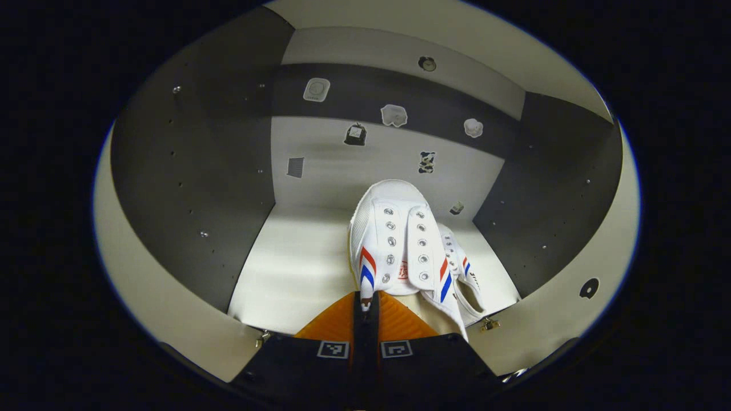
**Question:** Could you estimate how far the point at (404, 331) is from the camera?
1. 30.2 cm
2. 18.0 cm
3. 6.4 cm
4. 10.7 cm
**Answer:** 3

